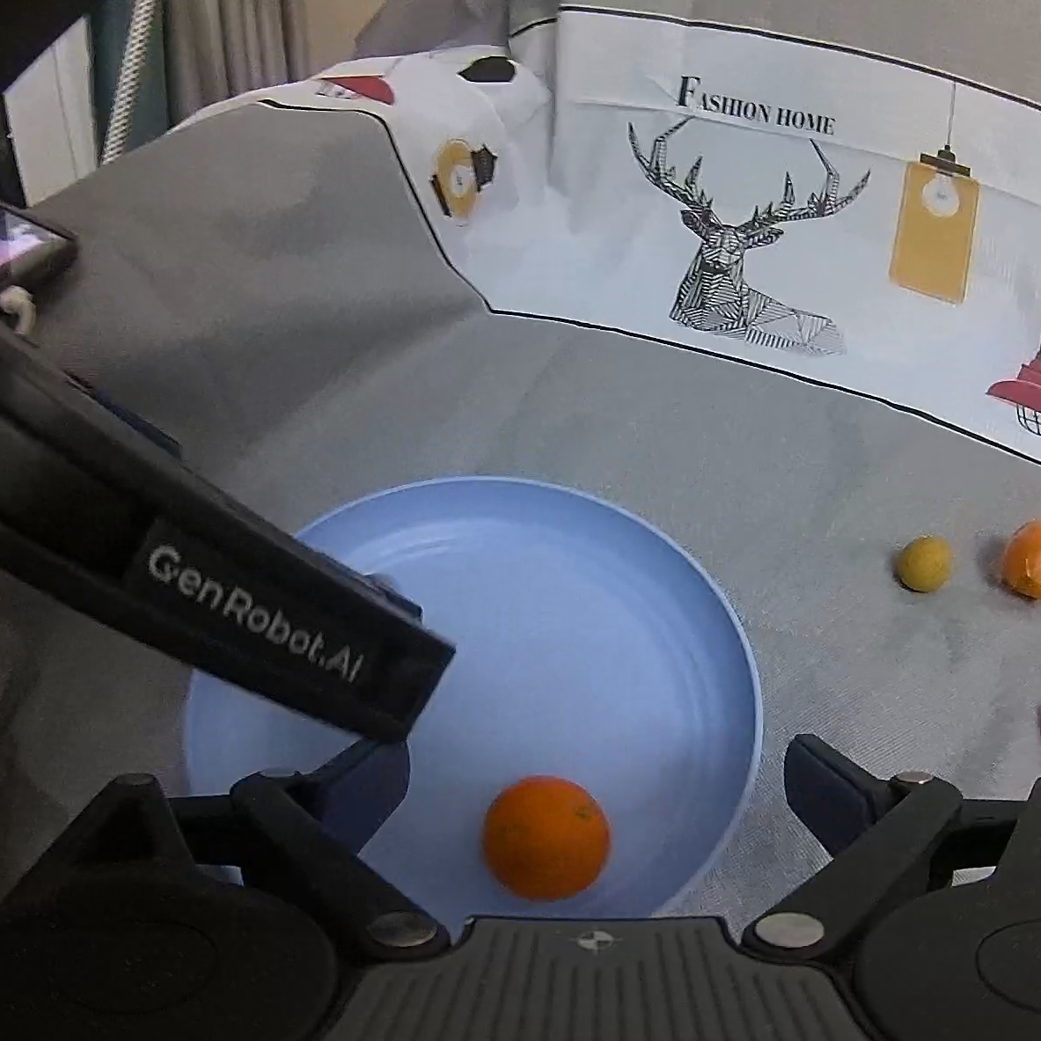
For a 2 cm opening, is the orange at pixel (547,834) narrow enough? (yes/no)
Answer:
No
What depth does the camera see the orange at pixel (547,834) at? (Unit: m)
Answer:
0.18 m or so.
